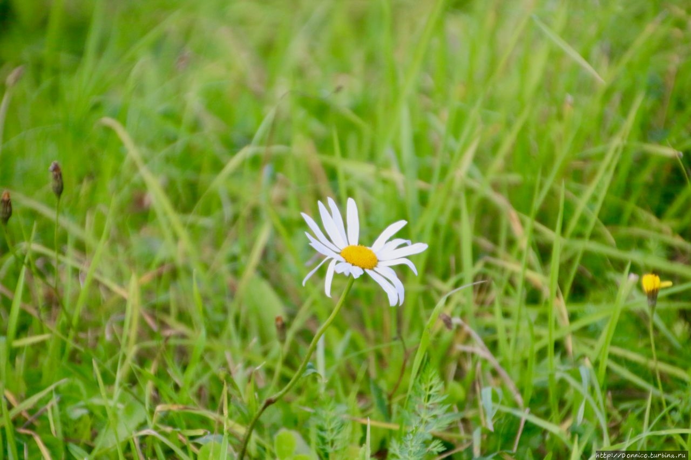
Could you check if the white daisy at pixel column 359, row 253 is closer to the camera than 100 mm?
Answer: No.
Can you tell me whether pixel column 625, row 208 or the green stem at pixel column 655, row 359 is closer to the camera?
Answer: The green stem at pixel column 655, row 359.
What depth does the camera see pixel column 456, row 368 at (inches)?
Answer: 15.2 in.
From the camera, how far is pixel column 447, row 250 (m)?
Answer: 0.417 m.
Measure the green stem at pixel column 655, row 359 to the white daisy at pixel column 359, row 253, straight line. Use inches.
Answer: 4.4 in.
